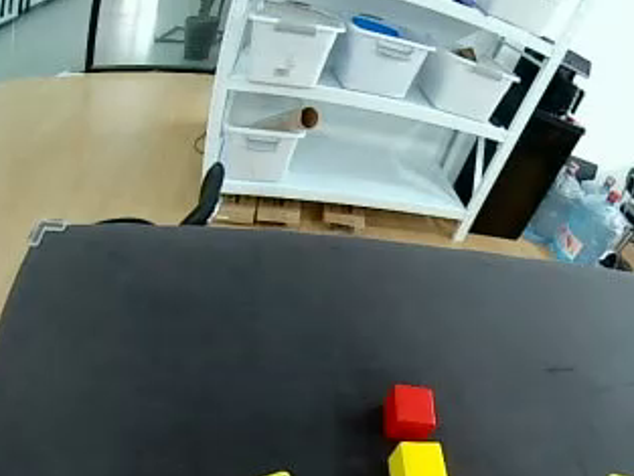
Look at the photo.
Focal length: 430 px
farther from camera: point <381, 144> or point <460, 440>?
point <381, 144>
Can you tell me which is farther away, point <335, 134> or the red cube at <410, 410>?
point <335, 134>
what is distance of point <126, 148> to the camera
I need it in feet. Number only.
7
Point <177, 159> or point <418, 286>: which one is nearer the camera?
point <418, 286>
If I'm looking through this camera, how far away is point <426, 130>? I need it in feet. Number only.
7
